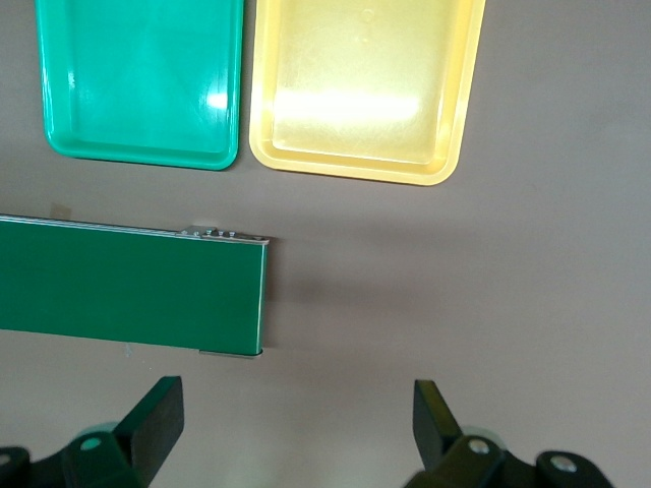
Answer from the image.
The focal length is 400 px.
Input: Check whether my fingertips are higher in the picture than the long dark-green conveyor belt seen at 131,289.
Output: no
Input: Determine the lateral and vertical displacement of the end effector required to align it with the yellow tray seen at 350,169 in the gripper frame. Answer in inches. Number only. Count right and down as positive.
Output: (1.7, -4.6)
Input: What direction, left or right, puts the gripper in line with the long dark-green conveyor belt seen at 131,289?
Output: left
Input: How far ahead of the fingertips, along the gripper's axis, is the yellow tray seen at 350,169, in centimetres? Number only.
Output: 35.9
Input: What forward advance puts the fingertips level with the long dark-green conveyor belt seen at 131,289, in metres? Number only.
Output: 0.339
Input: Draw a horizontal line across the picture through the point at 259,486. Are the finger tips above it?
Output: yes
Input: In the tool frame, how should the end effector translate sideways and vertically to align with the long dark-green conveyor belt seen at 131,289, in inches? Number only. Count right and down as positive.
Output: (-9.4, 1.4)
